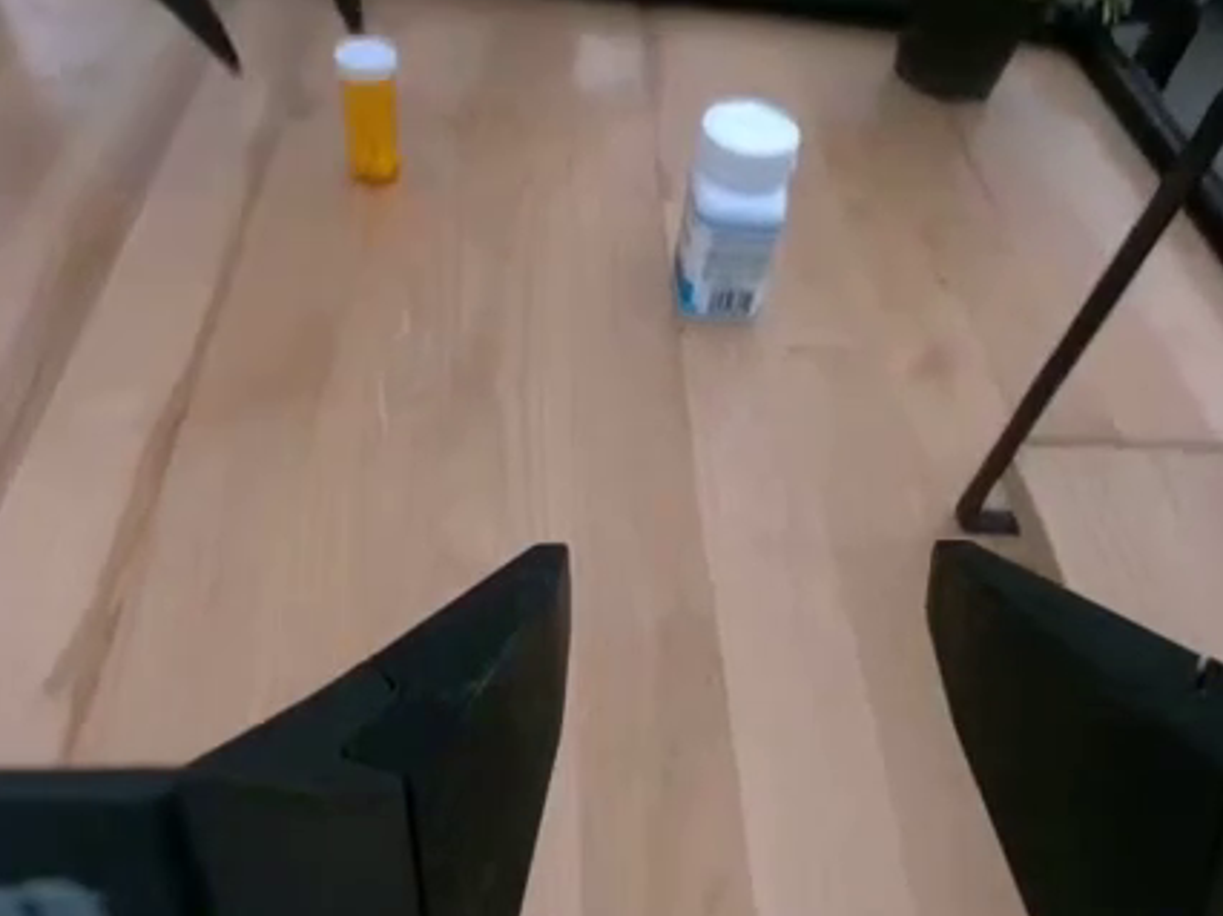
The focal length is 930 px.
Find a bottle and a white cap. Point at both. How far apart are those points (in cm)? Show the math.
Bottle: at (733, 216), depth ≈ 36.5 cm
White cap: at (747, 127), depth ≈ 36.0 cm
Offset in the image plane ≈ 3.4 cm
Depth offset = 36.5 - 36.0 = 0.5 cm
Distance = √(offset in the image plane² + depth offset²) = √(3.4² + 0.5²) = 3.4 cm
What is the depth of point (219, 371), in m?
0.35
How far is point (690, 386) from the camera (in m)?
0.38
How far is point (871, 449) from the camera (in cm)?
37.1
